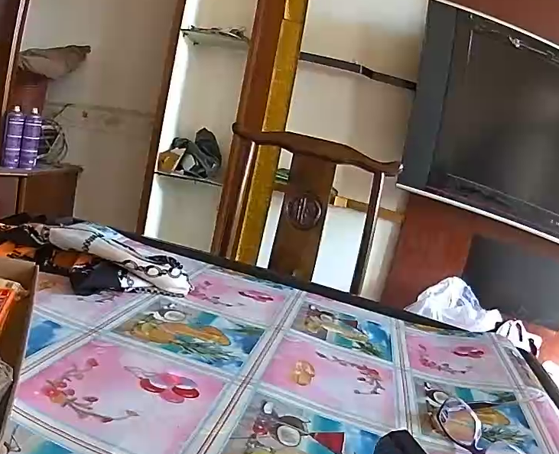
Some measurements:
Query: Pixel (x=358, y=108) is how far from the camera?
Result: 1.66 metres
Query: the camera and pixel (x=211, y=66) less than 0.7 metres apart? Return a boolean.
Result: false
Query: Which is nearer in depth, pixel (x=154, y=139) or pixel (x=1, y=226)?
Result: pixel (x=1, y=226)
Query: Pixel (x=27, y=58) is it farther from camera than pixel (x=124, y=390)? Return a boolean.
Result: true
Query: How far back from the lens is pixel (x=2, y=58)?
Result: 1.42 metres
